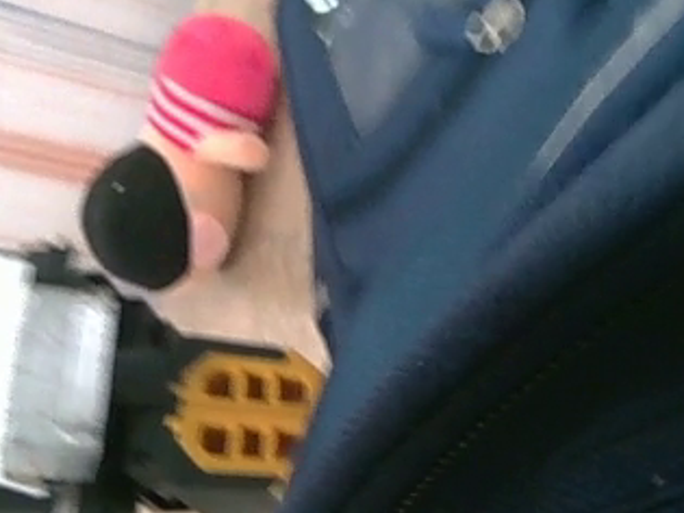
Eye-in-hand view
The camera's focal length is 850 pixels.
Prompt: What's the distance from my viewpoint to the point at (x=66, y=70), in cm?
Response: I'd say 72.3 centimeters.

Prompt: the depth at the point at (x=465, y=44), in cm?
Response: 25.6 centimeters from the camera.

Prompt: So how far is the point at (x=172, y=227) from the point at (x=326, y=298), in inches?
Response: Looks like 9.3 inches.

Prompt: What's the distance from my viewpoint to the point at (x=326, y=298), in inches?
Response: I'd say 11.8 inches.

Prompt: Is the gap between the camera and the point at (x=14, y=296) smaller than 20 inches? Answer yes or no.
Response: Yes

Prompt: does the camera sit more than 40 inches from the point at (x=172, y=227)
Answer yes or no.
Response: No

